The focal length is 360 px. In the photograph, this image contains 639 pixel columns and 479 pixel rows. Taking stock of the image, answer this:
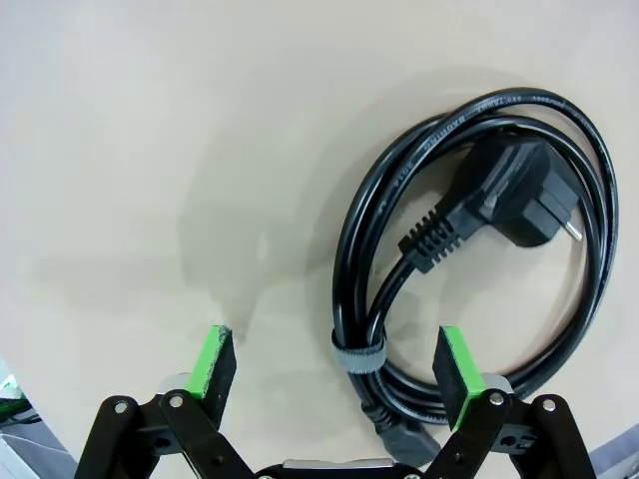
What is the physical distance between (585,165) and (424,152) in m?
0.077

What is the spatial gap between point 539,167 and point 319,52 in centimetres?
8.5

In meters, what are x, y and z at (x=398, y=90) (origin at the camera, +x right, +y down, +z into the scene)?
(0.028, -0.056, 0.120)

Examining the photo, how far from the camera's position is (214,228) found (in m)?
0.136

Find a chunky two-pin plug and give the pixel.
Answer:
(509,205)

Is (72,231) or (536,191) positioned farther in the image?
(72,231)

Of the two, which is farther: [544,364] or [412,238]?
[544,364]

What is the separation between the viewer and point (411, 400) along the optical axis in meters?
0.157

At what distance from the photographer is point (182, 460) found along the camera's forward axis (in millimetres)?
187

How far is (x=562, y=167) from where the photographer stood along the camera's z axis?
3.95 inches

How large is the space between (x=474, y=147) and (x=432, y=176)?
0.067 ft

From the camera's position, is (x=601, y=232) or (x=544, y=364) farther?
(x=544, y=364)

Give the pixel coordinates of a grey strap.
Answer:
(357, 357)

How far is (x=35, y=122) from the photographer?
11.7 cm

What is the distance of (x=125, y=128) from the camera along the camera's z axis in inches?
4.78

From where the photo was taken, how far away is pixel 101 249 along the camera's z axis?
5.44 inches

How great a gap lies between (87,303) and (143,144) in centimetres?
8.4

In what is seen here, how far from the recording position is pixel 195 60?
0.114 metres

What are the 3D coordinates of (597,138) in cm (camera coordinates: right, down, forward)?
(11.7, -4.6, 11.6)
